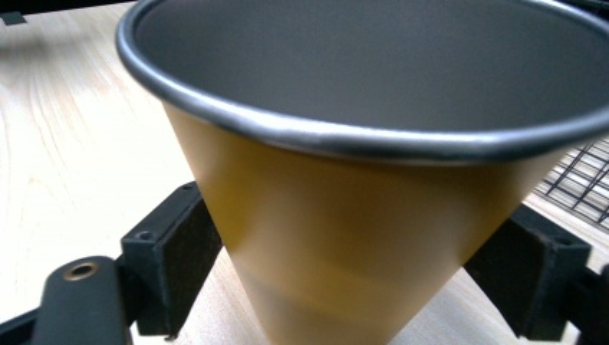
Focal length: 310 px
Along the viewing direction, how far away is the spot at [438, 314]? Answer in cm. Number only.

13.0

Pick the farther one: the spot at [48, 201] or the spot at [85, 20].

spot at [85, 20]

Would you say the spot at [66, 114] or the spot at [155, 164] is farther from the camera?

spot at [66, 114]

What is the depth value of the spot at [433, 301]? Answer in cm. Number only.

13.4

Guess how far the spot at [145, 291] is from the lens. Answer in cm. Number only.

6.2

